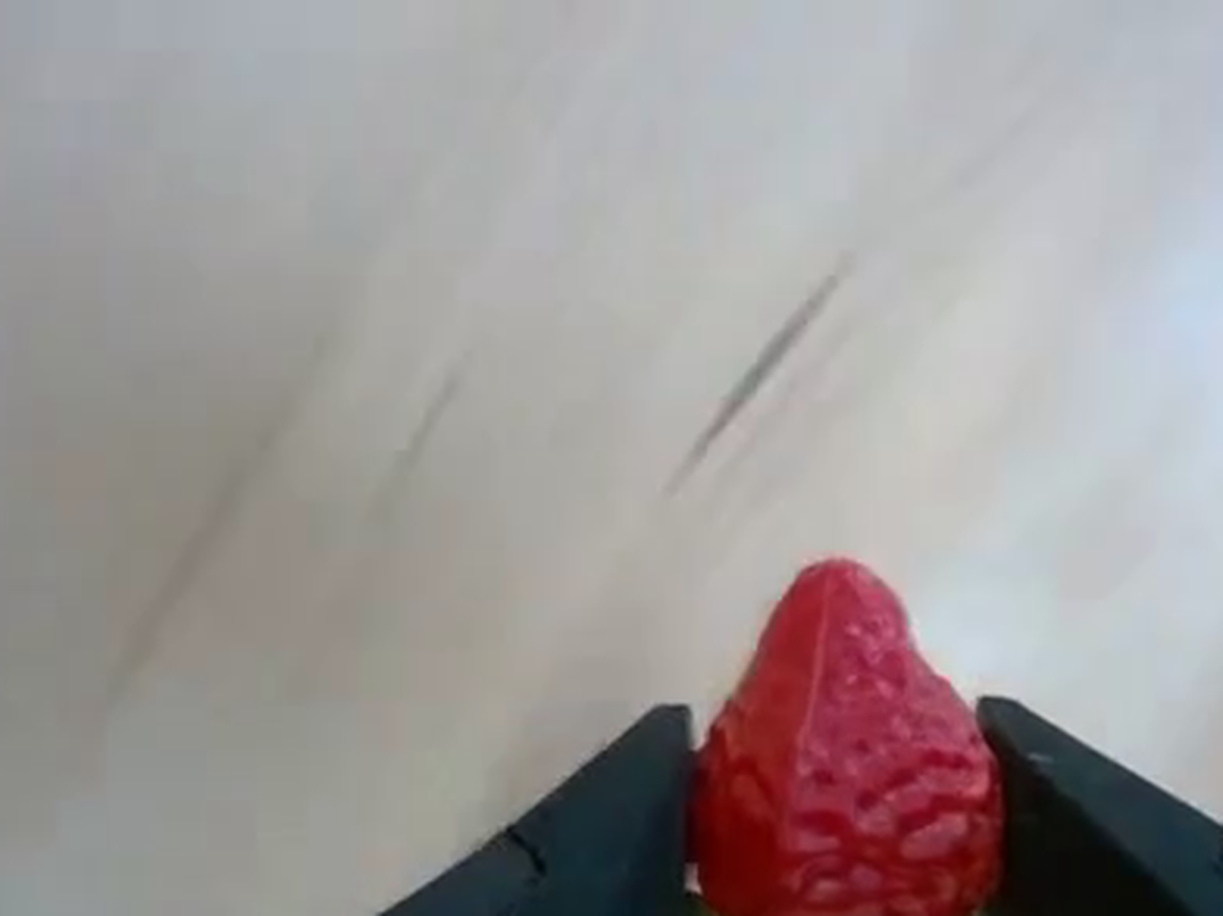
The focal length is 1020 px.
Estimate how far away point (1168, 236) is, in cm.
19.4
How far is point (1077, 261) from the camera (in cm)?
18.1
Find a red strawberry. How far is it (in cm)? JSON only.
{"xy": [849, 817], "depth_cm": 8.2}
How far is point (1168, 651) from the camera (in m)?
0.214
